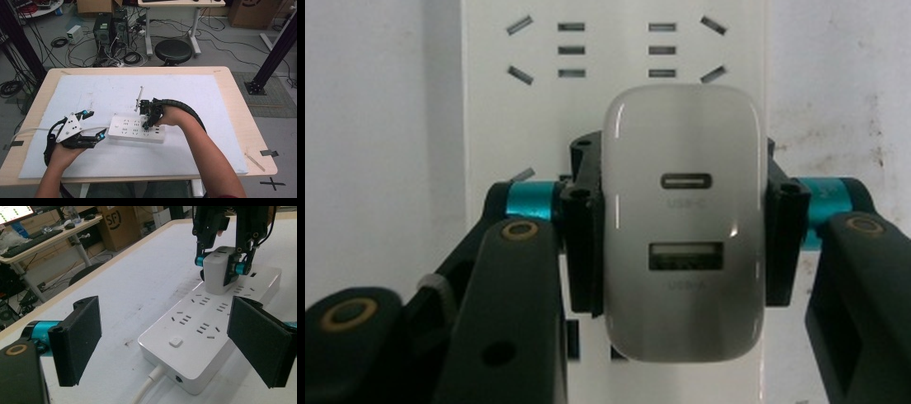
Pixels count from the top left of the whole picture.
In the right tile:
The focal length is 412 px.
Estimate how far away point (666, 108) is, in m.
0.063
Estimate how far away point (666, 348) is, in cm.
6.3
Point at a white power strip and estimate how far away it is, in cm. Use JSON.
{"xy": [613, 18], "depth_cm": 11.3}
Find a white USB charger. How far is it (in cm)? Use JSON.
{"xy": [685, 216], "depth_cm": 6.2}
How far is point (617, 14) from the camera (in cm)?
11.3
